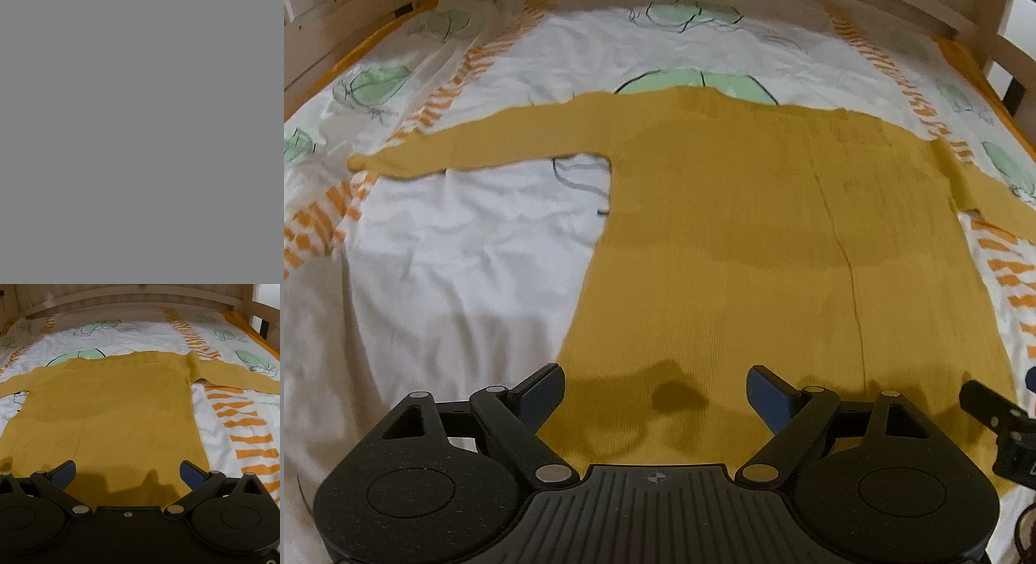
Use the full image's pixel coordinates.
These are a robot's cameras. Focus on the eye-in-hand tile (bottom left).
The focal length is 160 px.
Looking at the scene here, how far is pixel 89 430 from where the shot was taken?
0.23 m

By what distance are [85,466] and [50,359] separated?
1.493ft

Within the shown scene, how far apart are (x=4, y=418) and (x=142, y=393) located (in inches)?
12.40

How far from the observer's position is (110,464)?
7.49 inches

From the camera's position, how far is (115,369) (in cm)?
35.7

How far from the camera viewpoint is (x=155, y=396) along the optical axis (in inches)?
11.03

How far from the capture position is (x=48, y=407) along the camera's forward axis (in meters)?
0.28

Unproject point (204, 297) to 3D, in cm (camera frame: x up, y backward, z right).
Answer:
(82.4, -74.5, 43.7)

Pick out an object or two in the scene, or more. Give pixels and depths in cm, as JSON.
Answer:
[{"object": "mustard sweater", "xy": [126, 413], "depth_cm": 25.0}]

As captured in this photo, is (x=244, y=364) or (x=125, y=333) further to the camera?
(x=125, y=333)

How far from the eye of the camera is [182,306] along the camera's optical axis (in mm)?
807

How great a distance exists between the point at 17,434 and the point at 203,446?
0.31 meters

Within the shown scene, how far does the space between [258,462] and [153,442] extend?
16.0 centimetres

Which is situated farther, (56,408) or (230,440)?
(56,408)

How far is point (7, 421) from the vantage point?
0.26 metres

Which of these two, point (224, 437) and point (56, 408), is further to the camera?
point (56, 408)

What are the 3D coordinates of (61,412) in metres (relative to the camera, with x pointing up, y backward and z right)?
(0.021, -0.264, -0.140)

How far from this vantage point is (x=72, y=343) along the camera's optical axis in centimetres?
54.6
